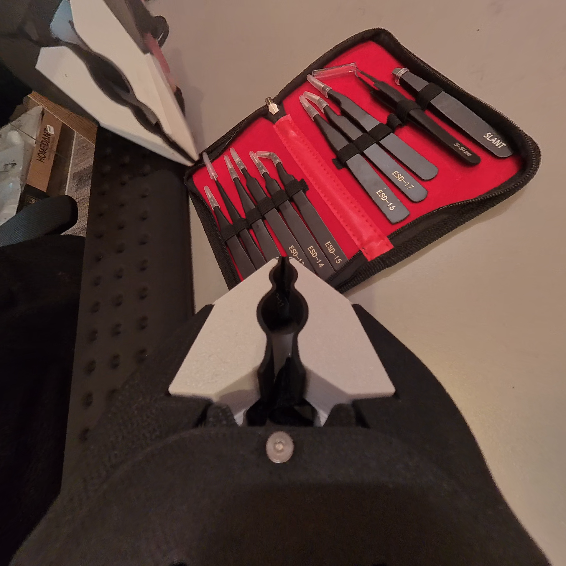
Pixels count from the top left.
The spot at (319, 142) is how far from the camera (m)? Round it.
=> 0.17 meters
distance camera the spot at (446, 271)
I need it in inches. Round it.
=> 5 inches
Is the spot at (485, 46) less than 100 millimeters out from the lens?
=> no
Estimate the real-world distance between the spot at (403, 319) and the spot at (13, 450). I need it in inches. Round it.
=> 10 inches
